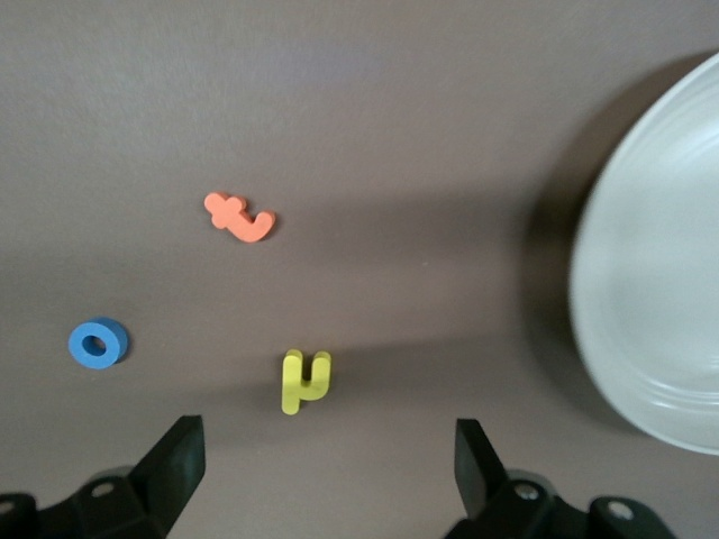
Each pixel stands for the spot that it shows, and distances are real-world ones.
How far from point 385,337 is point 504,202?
8.7cm

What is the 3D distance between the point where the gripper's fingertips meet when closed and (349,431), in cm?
7.6

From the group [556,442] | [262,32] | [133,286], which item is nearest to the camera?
[262,32]

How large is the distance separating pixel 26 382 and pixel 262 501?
5.53 inches

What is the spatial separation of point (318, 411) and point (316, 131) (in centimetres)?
14.2

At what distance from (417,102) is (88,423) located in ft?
0.773

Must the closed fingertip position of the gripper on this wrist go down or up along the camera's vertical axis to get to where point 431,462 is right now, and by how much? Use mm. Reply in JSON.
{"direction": "down", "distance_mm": 46}

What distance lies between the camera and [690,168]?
19.7 centimetres

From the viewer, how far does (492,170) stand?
7.88 inches

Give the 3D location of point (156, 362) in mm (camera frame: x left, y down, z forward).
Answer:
(106, 47, 222)

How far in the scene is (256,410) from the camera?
0.231 metres

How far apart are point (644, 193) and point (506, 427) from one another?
0.136 metres

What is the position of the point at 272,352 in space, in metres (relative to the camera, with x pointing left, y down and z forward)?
(0.046, 0.041, 0.222)

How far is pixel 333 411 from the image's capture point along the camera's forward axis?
0.231m

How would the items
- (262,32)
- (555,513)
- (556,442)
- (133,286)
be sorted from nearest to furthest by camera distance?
(555,513) < (262,32) < (133,286) < (556,442)

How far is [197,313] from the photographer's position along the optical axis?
21.6cm

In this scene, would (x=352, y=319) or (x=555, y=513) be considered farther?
(x=352, y=319)

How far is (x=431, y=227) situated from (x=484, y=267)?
0.033 metres

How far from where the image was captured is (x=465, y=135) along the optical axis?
196 millimetres

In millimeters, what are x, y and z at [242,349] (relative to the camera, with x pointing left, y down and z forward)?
(61, 40, 221)

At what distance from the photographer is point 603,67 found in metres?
0.190

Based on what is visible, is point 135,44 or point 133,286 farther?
point 133,286

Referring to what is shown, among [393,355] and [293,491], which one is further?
[293,491]

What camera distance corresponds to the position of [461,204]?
204 millimetres

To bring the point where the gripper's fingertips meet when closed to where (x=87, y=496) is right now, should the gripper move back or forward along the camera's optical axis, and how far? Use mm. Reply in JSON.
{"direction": "back", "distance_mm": 61}

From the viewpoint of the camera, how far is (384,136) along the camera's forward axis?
19.6cm

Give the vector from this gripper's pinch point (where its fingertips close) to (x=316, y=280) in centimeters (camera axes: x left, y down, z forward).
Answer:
(1.2, -5.5, 4.9)
